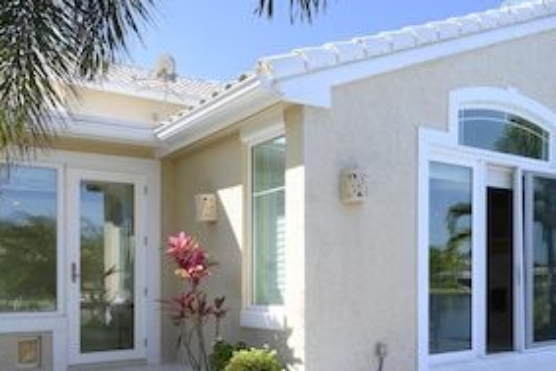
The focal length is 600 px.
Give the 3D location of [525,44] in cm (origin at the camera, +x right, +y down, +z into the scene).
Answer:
(428, -244, 1020)

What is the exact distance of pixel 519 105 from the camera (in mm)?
9891

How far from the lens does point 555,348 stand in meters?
9.81

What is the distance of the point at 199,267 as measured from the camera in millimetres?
8682

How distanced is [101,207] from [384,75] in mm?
5359

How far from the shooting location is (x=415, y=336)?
829 centimetres

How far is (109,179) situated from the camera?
11.1m

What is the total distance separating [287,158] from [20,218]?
473 centimetres

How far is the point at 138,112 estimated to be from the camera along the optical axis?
20.1 metres

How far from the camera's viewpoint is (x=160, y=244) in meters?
11.2

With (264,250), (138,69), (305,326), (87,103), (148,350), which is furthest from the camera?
(138,69)

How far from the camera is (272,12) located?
192 inches

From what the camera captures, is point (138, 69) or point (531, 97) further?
point (138, 69)

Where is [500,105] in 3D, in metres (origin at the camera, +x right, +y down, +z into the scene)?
(3.69, -1.35, 9.75)

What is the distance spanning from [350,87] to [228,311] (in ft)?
12.4

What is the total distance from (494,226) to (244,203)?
4.54 meters

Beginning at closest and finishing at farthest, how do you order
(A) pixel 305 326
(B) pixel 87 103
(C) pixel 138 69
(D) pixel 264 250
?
(A) pixel 305 326 < (D) pixel 264 250 < (B) pixel 87 103 < (C) pixel 138 69

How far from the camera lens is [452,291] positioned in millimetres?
8816

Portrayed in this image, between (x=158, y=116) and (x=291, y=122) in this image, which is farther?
(x=158, y=116)

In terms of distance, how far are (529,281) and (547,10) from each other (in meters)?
4.80

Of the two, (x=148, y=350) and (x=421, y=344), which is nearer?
(x=421, y=344)

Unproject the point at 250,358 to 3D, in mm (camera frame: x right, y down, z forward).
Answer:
(-325, 2183, 7582)

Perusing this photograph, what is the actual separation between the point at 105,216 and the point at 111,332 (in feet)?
6.43
